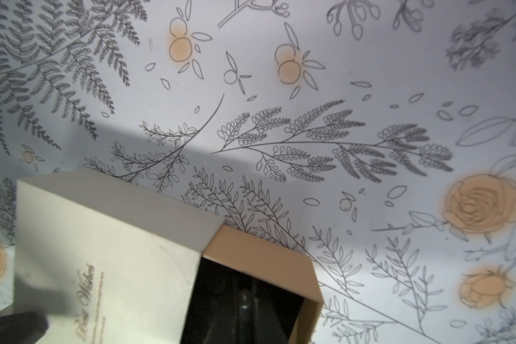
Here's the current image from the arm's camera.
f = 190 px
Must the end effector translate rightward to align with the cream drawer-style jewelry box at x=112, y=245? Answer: no
